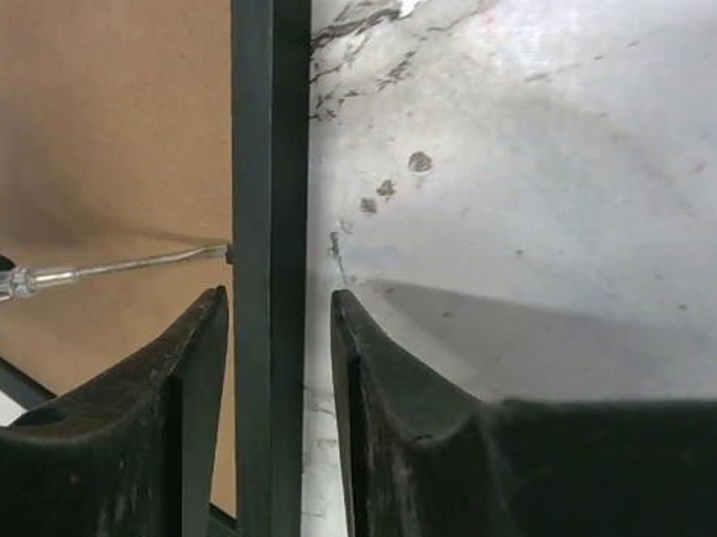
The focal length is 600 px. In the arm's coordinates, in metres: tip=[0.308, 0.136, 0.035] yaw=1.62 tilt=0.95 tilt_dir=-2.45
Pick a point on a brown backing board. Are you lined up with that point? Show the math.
Brown backing board: pixel (25, 11)
Spot straight below the gripper: (333, 284)
Error right in the image: about -0.138 m
Error up in the image: about 0.091 m
Image right, in the arm's axes = (cos(yaw), sin(yaw)) = (cos(1.62), sin(1.62)) = (-0.049, 0.999)
Image up, in the arm's axes = (-sin(yaw), cos(yaw)) = (-0.999, -0.049)
Move = error right * image right + error up * image up = -0.138 * (-0.049, 0.999) + 0.091 * (-0.999, -0.049) = (-0.084, -0.142) m
Goal = tip + move = (0.308, 0.136) + (-0.084, -0.142) = (0.224, -0.006) m
Length of the move = sqrt((-0.084)^2 + (-0.142)^2) = 0.165 m
Lined up (within 0.02 m)? 0.165 >= 0.02, so no
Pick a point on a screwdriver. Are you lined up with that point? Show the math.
Screwdriver: pixel (21, 281)
Spot straight below the gripper: (333, 284)
Error right in the image: about -0.087 m
Error up in the image: about -0.003 m
Image right, in the arm's axes = (cos(yaw), sin(yaw)) = (cos(1.62), sin(1.62)) = (-0.049, 0.999)
Image up, in the arm's axes = (-sin(yaw), cos(yaw)) = (-0.999, -0.049)
Move = error right * image right + error up * image up = -0.087 * (-0.049, 0.999) + (-0.003) * (-0.999, -0.049) = (0.007, -0.087) m
Goal = tip + move = (0.308, 0.136) + (0.007, -0.087) = (0.315, 0.049) m
Length of the move = sqrt(0.007^2 + (-0.087)^2) = 0.087 m
Lined up (within 0.02 m)? 0.087 >= 0.02, so no
